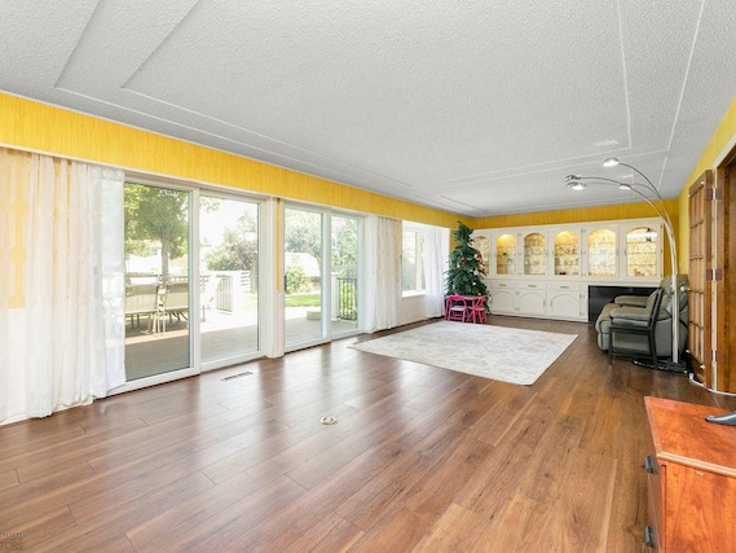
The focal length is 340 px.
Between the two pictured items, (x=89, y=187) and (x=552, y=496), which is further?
(x=89, y=187)

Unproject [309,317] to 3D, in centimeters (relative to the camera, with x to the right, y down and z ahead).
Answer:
(-95, 67, 554)

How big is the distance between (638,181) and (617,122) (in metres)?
2.97

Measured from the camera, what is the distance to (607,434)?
2.56 m

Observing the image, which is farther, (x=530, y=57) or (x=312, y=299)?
(x=312, y=299)

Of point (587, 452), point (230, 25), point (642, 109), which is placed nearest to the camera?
point (230, 25)

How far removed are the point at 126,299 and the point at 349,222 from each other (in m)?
3.65

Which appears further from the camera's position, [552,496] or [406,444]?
[406,444]

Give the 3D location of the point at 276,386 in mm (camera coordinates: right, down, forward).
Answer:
(-946, 1129, 3500)

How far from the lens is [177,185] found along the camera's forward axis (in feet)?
12.0

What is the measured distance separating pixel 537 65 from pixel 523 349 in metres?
3.94

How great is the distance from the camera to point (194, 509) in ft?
5.71

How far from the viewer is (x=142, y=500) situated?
1799 millimetres

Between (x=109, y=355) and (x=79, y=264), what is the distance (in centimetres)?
88

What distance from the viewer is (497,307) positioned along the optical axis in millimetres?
8705

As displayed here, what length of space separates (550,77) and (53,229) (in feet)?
13.2

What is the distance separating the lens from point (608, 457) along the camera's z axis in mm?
2251

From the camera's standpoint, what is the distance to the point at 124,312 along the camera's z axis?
3.30m

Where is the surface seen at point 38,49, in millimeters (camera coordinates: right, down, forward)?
(-2017, -1383, 2053)

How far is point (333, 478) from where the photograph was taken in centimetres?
202

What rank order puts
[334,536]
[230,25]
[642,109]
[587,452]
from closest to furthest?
[334,536] < [230,25] < [587,452] < [642,109]

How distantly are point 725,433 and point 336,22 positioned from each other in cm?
254

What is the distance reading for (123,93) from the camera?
259 centimetres
